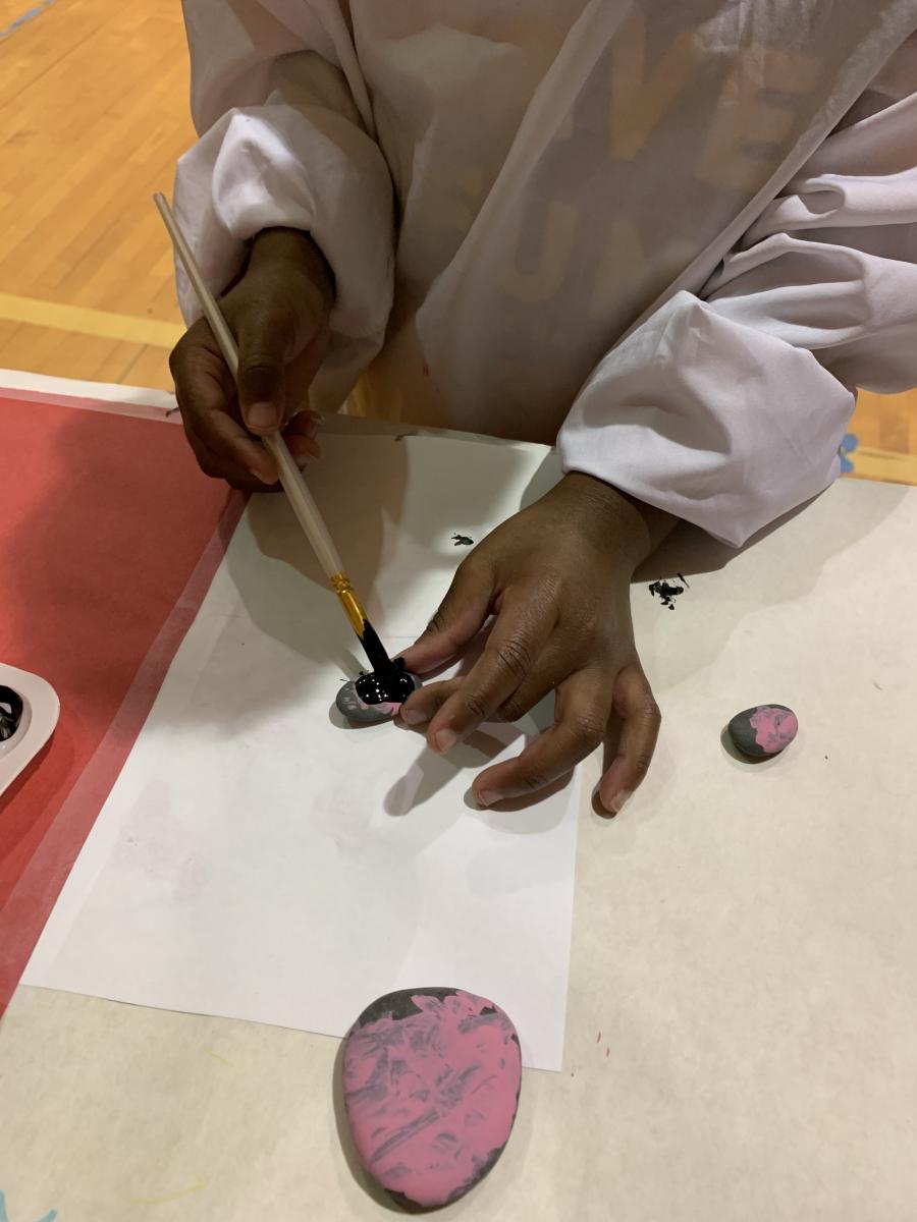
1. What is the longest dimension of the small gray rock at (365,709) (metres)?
0.036
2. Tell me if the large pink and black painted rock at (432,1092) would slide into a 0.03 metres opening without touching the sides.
no
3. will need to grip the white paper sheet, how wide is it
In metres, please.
0.241
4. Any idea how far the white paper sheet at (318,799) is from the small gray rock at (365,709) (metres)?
0.045
